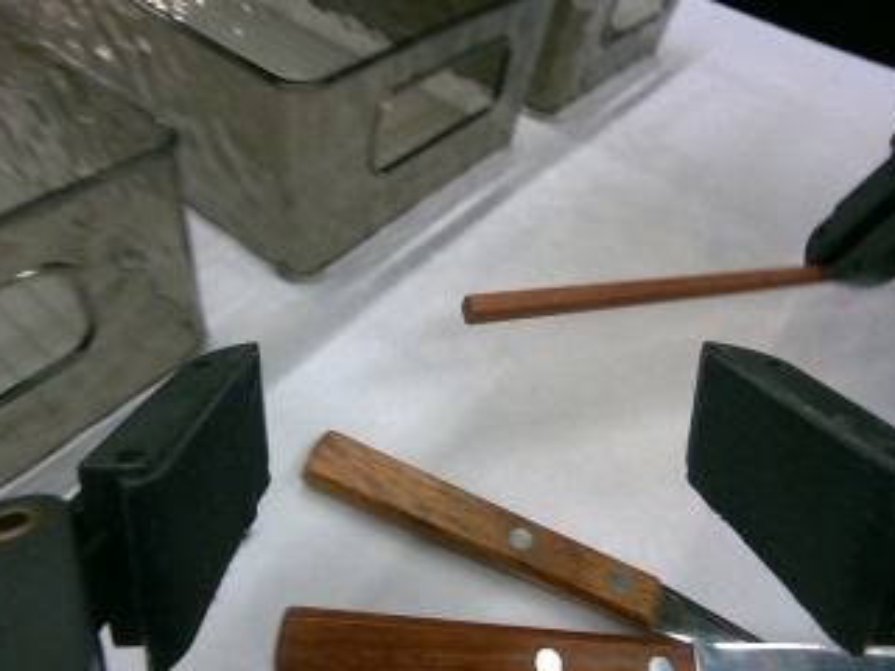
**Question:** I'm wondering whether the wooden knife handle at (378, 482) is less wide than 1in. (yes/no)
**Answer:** yes

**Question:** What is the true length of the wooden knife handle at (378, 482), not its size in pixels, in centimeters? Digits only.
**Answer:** 9.8

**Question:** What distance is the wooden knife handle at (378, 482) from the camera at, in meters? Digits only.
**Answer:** 0.164

